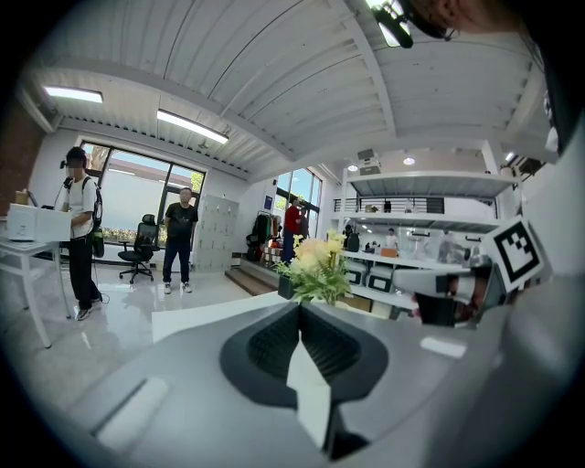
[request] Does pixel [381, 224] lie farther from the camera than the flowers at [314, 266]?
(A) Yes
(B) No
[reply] A
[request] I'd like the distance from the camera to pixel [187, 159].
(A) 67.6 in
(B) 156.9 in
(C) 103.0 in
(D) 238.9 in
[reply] C
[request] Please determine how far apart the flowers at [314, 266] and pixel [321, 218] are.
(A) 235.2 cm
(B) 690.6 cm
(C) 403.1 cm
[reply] B
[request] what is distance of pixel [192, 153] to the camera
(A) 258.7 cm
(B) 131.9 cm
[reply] A
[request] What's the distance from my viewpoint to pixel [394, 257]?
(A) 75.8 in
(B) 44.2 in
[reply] B
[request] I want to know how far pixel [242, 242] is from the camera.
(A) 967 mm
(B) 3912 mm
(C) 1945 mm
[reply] B
